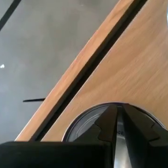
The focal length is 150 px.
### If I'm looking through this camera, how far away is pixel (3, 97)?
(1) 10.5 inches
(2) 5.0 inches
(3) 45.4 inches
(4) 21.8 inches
(3)

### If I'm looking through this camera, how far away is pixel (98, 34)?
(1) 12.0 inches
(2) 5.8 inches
(2)

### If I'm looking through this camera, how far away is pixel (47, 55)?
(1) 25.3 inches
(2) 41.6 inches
(2)

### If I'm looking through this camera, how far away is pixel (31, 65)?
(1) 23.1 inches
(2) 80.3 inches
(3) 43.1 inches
(3)

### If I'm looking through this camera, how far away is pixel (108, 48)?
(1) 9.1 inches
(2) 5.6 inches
(2)

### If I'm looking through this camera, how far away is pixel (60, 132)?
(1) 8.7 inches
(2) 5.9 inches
(2)

